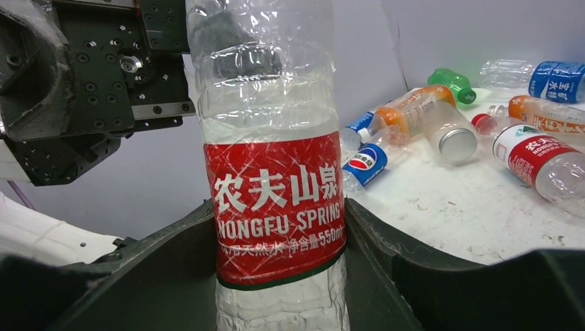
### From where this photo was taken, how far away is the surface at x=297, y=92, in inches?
Maybe 4.0 inches.

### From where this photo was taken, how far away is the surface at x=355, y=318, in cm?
About 10.9 centimeters from the camera.

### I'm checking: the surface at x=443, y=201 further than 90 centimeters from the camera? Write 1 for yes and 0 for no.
0

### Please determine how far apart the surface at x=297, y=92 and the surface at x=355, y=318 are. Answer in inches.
Approximately 3.3 inches.

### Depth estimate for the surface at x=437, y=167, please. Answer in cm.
50.5 centimeters or so.

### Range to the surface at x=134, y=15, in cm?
I'd say 20.2 centimeters.

